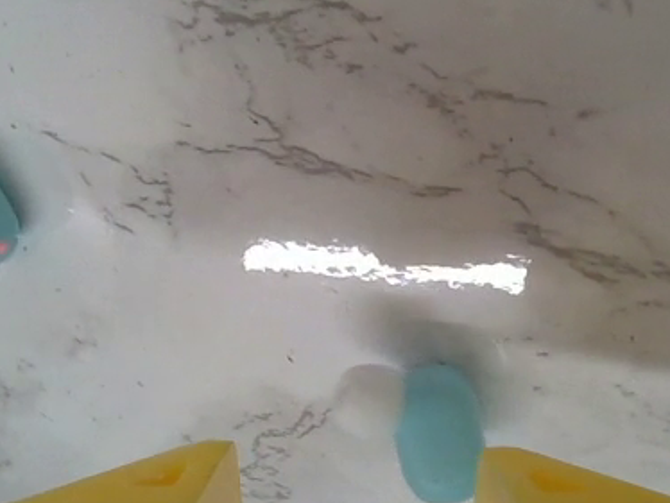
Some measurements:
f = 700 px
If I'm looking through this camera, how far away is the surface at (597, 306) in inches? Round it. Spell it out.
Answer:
four inches
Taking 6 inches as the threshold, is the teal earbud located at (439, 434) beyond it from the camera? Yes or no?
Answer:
no
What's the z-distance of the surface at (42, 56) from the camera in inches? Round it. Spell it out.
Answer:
five inches
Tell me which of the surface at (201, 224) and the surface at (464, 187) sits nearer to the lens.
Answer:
the surface at (464, 187)
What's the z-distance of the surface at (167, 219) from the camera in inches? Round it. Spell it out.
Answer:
five inches
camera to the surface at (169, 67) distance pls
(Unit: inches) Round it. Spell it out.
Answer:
four inches
